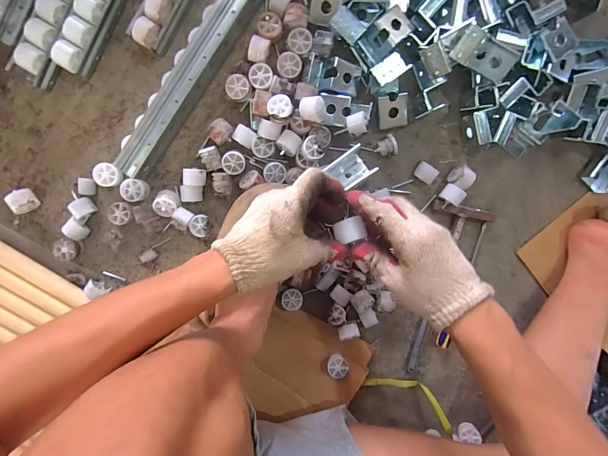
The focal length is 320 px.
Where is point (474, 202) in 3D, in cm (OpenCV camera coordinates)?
(28.8, -4.4, 54.7)

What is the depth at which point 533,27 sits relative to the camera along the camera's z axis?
0.482 metres

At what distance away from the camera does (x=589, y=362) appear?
488 millimetres

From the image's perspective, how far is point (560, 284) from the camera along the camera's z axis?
549mm

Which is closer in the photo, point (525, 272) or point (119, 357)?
point (119, 357)

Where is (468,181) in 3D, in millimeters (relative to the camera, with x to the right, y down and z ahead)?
(257, -73, 506)

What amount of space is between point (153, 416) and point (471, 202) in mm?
538

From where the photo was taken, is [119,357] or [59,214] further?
[59,214]

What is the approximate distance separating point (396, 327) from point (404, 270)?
0.304 meters

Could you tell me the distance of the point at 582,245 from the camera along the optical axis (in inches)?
21.00

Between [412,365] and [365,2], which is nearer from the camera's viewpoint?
[365,2]

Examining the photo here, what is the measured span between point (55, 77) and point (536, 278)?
33.26 inches

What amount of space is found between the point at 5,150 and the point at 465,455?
804 millimetres

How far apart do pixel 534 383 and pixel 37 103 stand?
0.707 meters

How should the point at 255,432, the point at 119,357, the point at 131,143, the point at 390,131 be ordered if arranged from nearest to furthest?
the point at 119,357, the point at 255,432, the point at 131,143, the point at 390,131

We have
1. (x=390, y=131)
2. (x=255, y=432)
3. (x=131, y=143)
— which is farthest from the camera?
(x=390, y=131)

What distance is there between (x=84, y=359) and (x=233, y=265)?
133 mm

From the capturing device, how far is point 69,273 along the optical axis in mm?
530

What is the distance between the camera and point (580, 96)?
0.488 m

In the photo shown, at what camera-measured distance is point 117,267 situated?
0.533 m

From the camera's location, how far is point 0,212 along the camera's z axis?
20.02 inches

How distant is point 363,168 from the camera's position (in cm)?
46.8

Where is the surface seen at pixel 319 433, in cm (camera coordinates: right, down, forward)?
(2.2, 30.0, 47.3)
